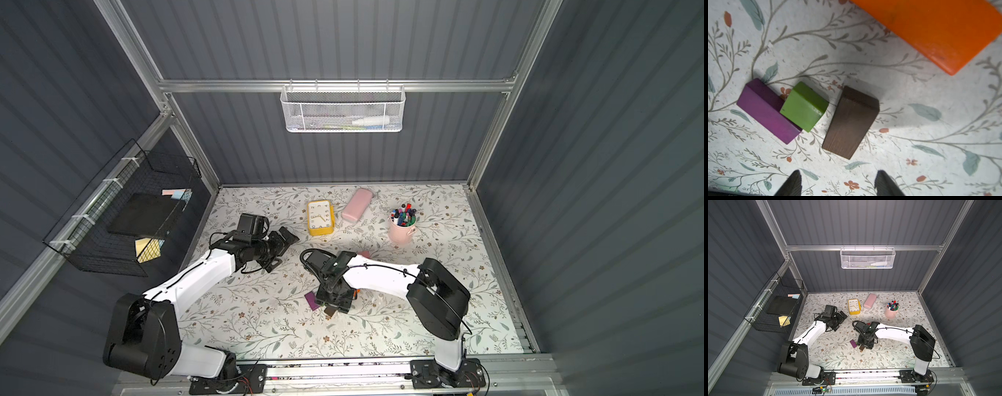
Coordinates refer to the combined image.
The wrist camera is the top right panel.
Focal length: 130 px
The orange block at (933, 25) and the purple block at (768, 110): which is further from the camera? purple block
How wide is the brown block at (850, 123) from the gripper's point of view? (in cm) 2.9
From this vantage point, how far off is the brown block at (850, 123)? (in cm) 10.4
